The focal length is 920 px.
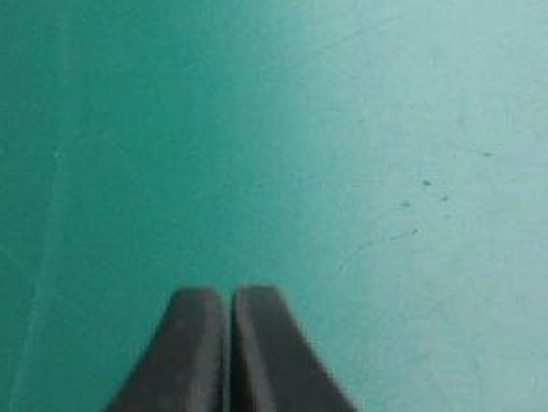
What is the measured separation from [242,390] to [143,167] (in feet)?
1.130

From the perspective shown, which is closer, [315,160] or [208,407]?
[208,407]

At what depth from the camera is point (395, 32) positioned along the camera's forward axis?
0.451m

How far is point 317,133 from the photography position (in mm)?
432

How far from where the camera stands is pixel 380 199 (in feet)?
1.362

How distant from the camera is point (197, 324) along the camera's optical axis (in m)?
0.105

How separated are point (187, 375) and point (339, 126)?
13.58 inches

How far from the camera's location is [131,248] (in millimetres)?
418

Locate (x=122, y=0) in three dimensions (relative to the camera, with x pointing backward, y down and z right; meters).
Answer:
(-0.479, -0.108, -0.080)

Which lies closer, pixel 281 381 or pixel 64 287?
pixel 281 381

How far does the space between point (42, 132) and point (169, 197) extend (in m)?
0.077

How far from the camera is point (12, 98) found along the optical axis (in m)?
0.460

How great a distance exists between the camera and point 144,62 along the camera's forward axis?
46.0cm

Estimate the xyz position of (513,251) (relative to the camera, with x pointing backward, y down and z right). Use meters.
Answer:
(-0.399, 0.019, 0.100)

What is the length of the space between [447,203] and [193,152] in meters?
0.119

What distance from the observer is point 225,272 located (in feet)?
1.339

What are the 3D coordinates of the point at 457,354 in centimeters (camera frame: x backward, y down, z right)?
(-38.3, 5.9, 7.3)

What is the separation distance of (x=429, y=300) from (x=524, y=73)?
0.394ft

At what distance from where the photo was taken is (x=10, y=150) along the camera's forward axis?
44.7 centimetres

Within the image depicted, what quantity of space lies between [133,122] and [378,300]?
5.75 inches
